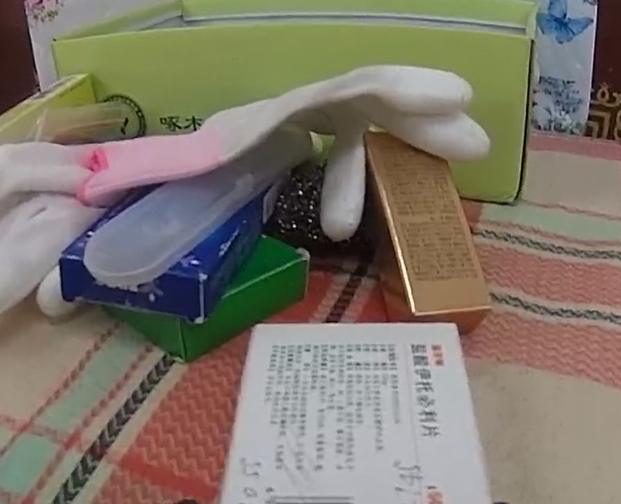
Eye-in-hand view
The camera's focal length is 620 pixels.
The distance between the camera and the spot at pixel (141, 287) comes out to 202mm.
In camera coordinates, the spot at pixel (366, 384) has a depth of 161mm.
Seen from the camera, the spot at pixel (214, 362) lies at a depth of 218mm.
The difference in camera distance, the spot at pixel (27, 82) minus the spot at pixel (229, 142), is 340mm.
The distance between the camera and the spot at pixel (439, 297) comes out to 214mm.
